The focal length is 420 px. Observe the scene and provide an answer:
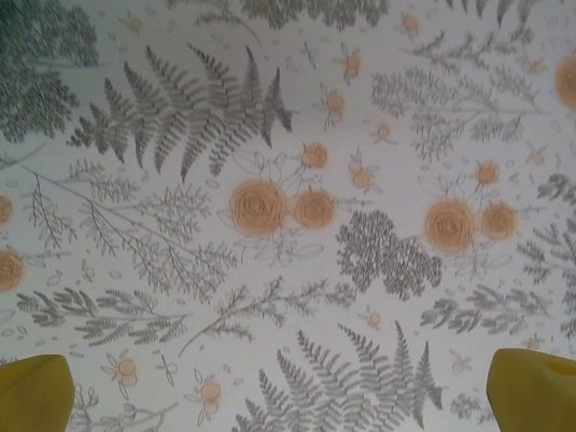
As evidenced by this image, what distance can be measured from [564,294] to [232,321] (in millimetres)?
261

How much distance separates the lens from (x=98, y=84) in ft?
0.95

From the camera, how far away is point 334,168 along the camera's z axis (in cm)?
31.3

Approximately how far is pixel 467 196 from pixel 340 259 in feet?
0.37

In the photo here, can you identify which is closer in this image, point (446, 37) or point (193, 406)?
point (193, 406)

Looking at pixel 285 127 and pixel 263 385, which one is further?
pixel 285 127

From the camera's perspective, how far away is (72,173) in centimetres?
27.9

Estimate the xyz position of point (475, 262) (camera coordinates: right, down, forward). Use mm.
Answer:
(143, 35, 324)

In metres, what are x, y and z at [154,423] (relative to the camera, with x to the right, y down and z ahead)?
(-0.088, 0.137, 0.271)

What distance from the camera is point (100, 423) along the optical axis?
0.27 metres

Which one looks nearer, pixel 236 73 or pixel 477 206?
pixel 236 73

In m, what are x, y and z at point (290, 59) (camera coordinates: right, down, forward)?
(0.001, -0.118, 0.316)

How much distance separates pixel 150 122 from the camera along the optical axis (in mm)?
293

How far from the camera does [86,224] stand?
10.92 inches

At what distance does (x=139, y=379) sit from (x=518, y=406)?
0.811ft

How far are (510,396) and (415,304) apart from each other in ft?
0.76

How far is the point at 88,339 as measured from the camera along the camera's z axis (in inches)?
10.61

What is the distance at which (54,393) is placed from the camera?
8.5 cm

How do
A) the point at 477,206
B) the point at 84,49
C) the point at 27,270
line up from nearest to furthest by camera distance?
the point at 27,270 → the point at 84,49 → the point at 477,206

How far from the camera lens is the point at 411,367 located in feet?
1.01

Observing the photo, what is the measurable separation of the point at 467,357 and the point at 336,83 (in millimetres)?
228

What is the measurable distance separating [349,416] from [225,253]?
144mm

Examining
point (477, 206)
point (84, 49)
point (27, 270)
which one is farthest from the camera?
point (477, 206)
